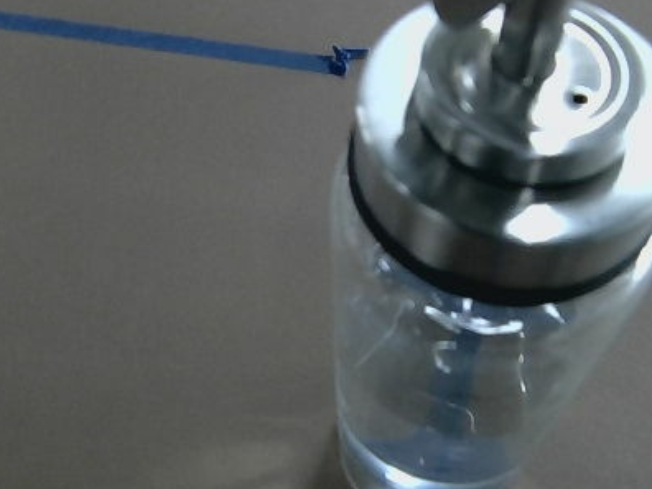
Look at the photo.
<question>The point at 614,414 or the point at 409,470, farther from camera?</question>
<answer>Of the two, the point at 614,414 and the point at 409,470, the farther is the point at 614,414.</answer>
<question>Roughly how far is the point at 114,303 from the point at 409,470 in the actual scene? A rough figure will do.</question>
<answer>From the point at 114,303 to the point at 409,470 it is 5 in.</answer>
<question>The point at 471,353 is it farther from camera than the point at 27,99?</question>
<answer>Nope.</answer>
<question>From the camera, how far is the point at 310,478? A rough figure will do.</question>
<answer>Along the camera's viewing axis, the point at 310,478 is 10 in out.</answer>
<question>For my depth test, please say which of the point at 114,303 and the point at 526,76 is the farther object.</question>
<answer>Between the point at 114,303 and the point at 526,76, the object deeper in the scene is the point at 114,303.</answer>
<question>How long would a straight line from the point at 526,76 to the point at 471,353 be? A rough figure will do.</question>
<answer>The estimated distance from the point at 471,353 to the point at 526,76 is 2 in.</answer>
